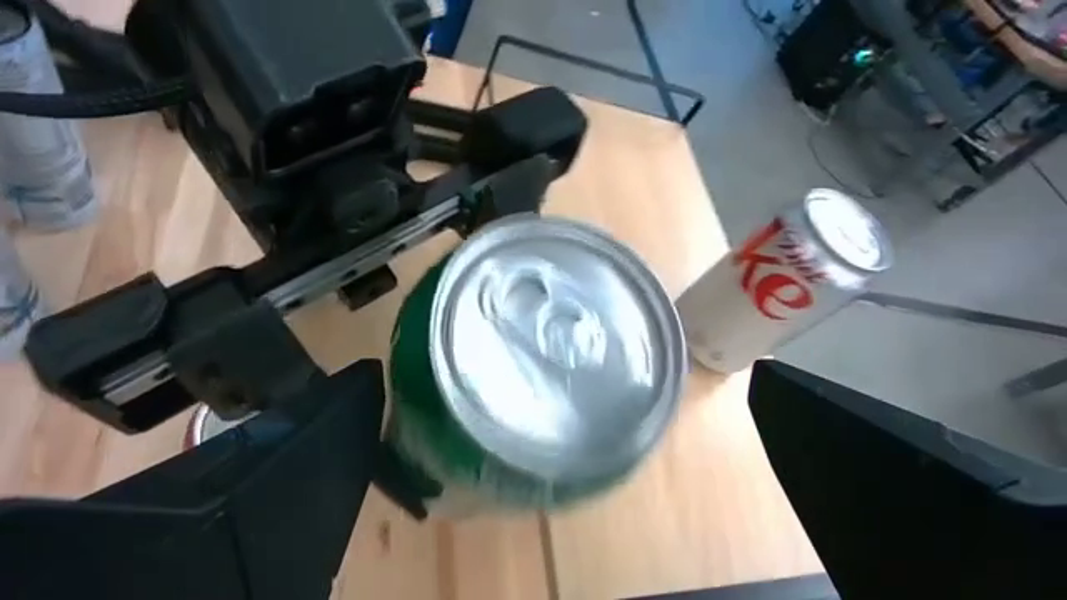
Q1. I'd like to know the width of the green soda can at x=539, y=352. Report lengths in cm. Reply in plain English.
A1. Measured across, the green soda can at x=539, y=352 comes to 6.1 centimetres.

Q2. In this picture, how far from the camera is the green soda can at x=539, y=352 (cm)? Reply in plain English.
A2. As far as I can tell, the green soda can at x=539, y=352 is 10.6 centimetres from the camera.

